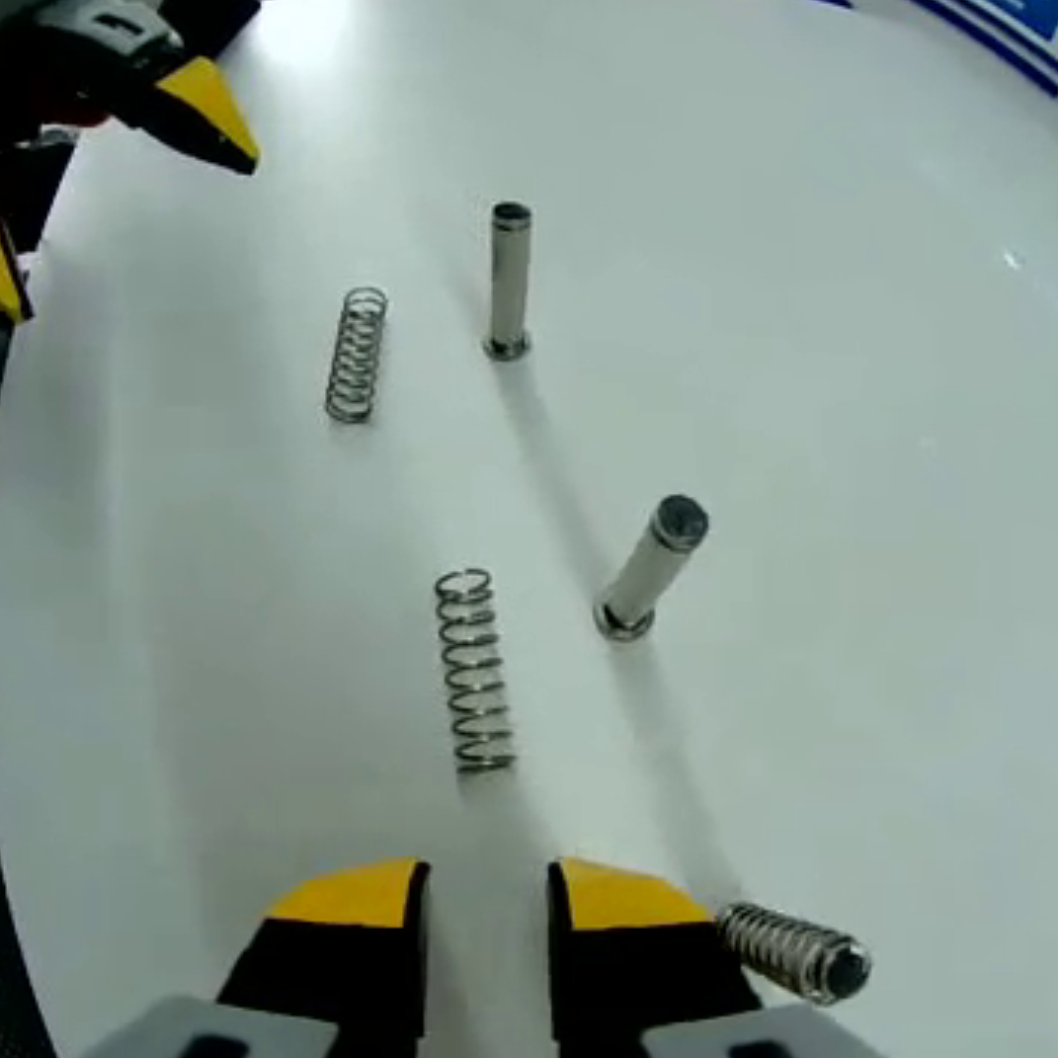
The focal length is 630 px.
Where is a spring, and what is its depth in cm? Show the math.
Location: (463, 594)
Endpoints: (460, 570), (485, 773)
Span in pixels = sqrt((485 - 460)^2 + (773 - 570)^2) = 205 px
Real span: about 5.6 cm
Distance from the camera = focal length * real span / span in pixels = 630 * 5.6 / 205 = 17.2 cm
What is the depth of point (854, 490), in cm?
19.0
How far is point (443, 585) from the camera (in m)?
0.174
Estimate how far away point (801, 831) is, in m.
0.148
